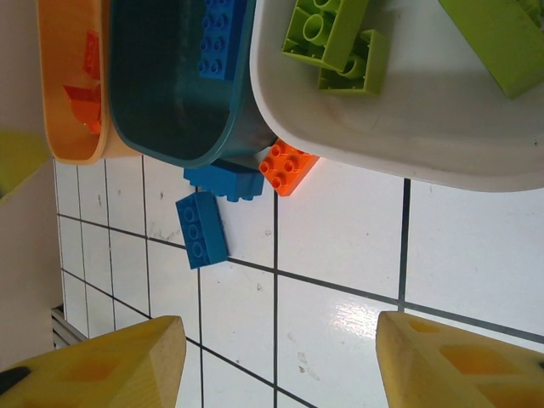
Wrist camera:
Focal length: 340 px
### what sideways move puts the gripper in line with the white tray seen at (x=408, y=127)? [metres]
Right 0.076 m.

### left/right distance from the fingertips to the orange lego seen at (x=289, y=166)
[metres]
Right 0.010 m.

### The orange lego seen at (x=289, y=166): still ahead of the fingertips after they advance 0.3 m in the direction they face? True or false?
False.

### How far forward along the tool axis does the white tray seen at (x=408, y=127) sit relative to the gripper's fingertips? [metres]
About 0.124 m.

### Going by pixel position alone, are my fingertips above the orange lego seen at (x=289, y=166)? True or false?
False.

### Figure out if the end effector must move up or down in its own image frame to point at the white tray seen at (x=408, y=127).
Up.

